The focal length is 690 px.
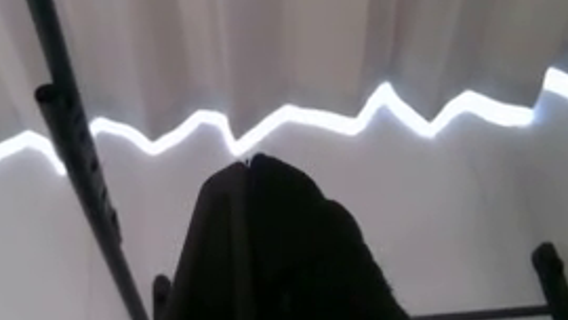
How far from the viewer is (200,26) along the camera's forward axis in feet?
4.662

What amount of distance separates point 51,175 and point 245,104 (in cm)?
44.8

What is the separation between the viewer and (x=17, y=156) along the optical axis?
1451mm

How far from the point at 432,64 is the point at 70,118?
106.2 cm

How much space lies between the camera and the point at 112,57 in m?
1.455

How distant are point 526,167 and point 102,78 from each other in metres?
0.924

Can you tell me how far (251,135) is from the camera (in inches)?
59.56

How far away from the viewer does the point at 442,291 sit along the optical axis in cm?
131.2

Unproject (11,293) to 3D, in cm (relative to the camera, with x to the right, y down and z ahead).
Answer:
(-53.2, 26.0, 126.5)

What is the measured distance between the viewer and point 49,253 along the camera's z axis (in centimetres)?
131.9

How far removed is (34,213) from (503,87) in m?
1.049

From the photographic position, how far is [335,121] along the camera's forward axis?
60.58 inches

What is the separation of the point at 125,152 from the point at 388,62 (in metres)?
0.618

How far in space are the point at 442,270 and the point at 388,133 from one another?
331 millimetres

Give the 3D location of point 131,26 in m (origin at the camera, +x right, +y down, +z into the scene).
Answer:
(-0.306, -0.265, 1.350)

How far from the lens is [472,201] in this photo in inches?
56.21

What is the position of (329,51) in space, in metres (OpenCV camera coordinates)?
(0.090, -0.230, 1.511)

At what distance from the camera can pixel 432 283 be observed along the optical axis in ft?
4.331
